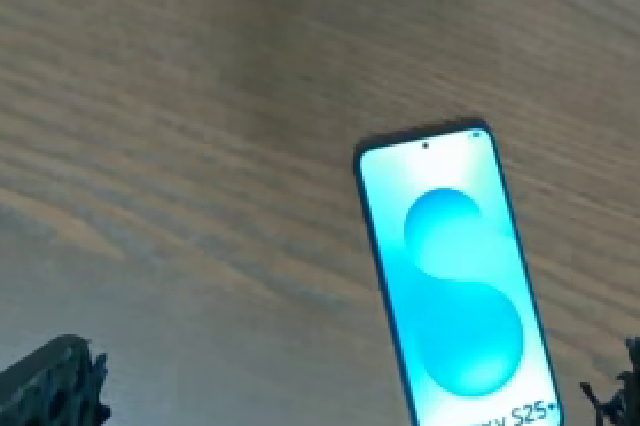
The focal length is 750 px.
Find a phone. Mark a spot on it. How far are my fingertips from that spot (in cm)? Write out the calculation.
Where the fingertips would meet: pixel (350, 381), depth ≈ 9.5 cm
Phone: pixel (475, 367), depth ≈ 35.9 cm
Ahead = object depth − fingertip depth = 35.9 − 9.5 = 26.4 cm
Right of the fingertips ≈ 5.8 cm
Down from the fingertips ≈ 8.7 cm
Total distance = √(ahead² + right² + down²) = √(26.4² + 5.8² + 8.7²) = 28.4 cm
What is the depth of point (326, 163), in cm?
37.3
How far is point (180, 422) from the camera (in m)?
0.332
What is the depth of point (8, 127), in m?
0.341
